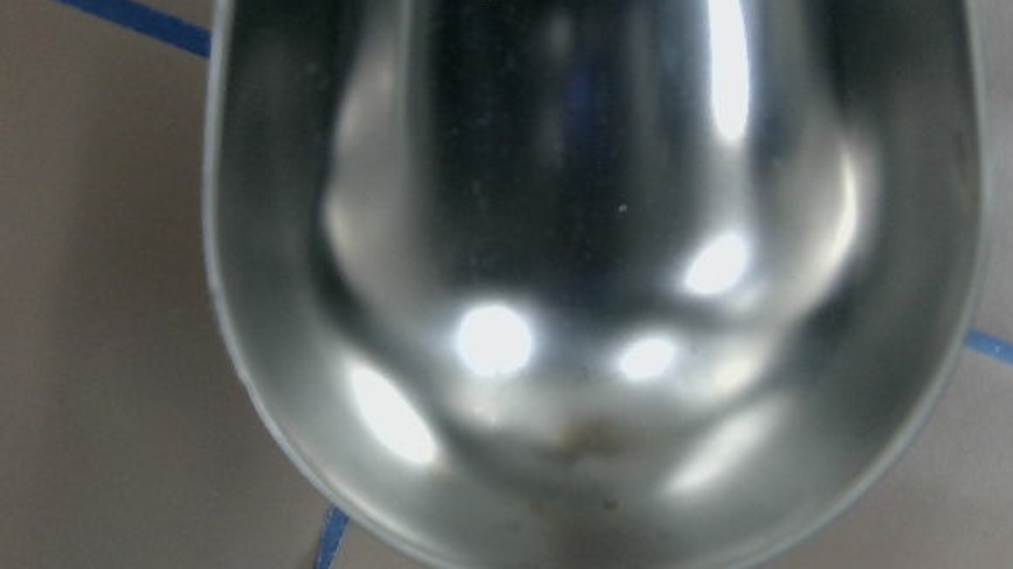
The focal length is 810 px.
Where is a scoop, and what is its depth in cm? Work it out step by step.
Pixel: (594, 182)
Opposite edges: (215, 303), (968, 303)
Apparent size = 968 - 215 = 753 px
Real size ≈ 12.5 cm
Distance = focal length * real size / apparent size = 810 * 12.5 / 753 = 13.4 cm
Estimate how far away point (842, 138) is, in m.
0.139
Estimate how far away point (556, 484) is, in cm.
12.3
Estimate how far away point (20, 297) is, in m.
0.310
